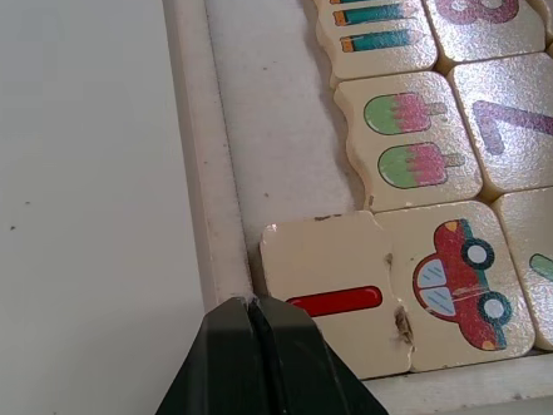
Give me the width of the car picture tile at (455,280), please.
~26mm
Find the distance between the car picture tile at (455,280) and the camera.
~105mm
